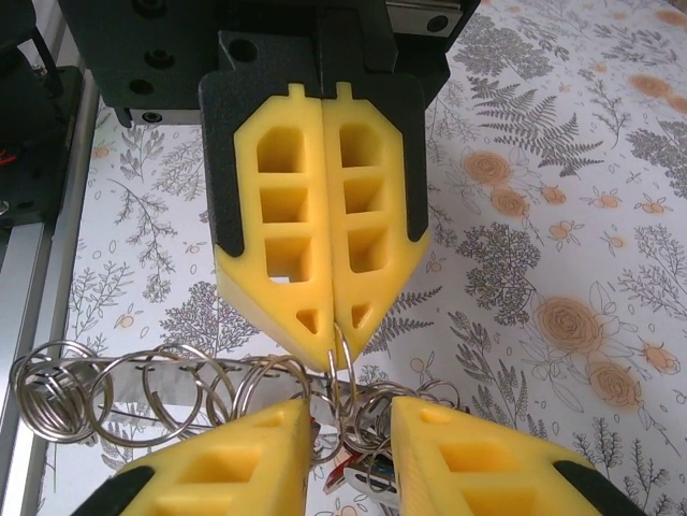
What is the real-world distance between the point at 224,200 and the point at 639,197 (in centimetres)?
36.4

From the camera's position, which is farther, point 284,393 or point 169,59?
point 284,393

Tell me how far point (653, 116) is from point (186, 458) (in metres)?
0.495

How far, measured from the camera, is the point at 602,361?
0.253 metres

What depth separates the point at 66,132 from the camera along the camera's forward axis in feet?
1.146

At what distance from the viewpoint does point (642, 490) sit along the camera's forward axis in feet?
0.698

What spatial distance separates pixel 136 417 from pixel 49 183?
0.691ft

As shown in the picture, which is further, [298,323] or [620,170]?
[620,170]

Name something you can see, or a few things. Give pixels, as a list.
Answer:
- keys (365, 475)

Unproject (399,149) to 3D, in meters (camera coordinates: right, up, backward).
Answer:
(0.013, 0.026, -0.101)

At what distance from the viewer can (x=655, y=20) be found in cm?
52.1

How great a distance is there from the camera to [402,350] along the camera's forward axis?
254 millimetres

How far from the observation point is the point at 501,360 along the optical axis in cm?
25.2

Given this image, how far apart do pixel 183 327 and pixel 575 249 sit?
277mm

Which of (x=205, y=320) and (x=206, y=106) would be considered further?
(x=205, y=320)

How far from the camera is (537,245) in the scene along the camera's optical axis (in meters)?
0.305

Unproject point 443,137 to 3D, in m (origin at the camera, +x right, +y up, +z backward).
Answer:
(0.087, 0.108, -0.375)

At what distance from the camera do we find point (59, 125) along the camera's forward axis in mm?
351
